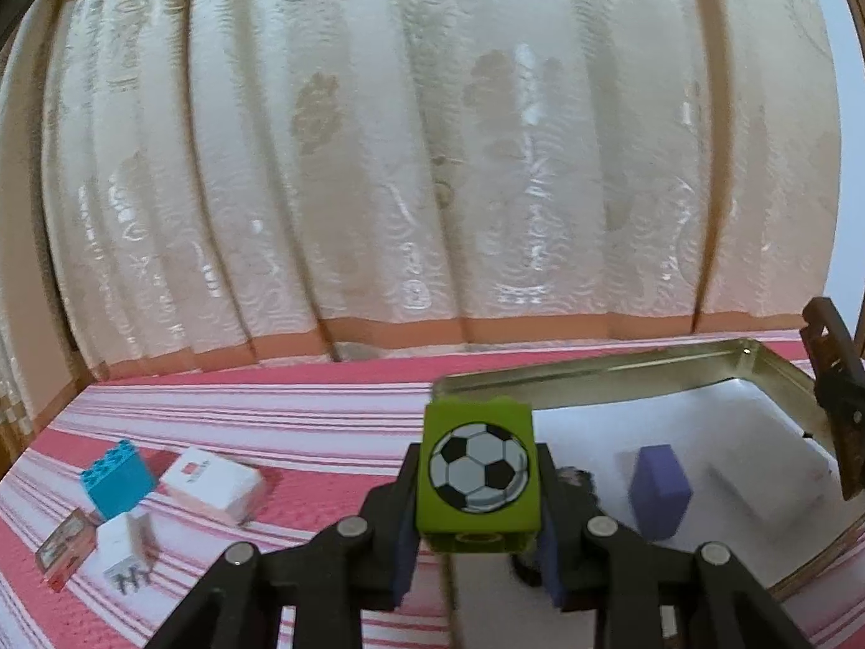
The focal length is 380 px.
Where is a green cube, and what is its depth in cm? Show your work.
Location: (480, 482)
Edge pixels: (419, 475), (538, 475)
Span in the image = 538 - 419 = 119 px
Real span ≈ 3.1 cm
Depth = focal length × real span / span in the image = 380 × 3.1 / 119 = 9.9 cm
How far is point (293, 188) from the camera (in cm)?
33.8
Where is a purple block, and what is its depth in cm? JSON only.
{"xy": [659, 488], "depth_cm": 16.4}
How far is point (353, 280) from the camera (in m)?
0.37
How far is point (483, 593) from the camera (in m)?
0.16
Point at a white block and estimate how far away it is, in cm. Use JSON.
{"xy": [216, 488], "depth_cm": 19.4}
